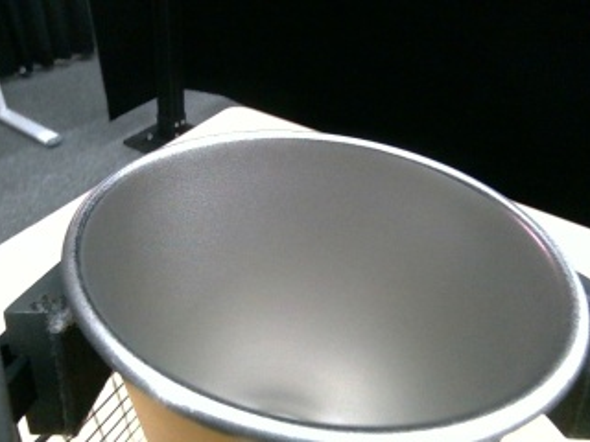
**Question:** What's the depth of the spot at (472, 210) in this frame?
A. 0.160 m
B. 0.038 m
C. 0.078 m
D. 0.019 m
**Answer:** C

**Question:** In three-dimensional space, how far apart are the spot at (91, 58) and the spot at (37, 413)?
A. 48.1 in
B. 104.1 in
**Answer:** B

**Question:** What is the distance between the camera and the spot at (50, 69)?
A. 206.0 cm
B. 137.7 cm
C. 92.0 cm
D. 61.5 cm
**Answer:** A

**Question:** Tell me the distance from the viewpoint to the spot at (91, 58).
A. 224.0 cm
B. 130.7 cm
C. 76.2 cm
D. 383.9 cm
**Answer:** A

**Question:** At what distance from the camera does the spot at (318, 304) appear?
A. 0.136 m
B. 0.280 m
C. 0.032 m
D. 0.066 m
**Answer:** D

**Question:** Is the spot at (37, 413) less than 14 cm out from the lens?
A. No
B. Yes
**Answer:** B

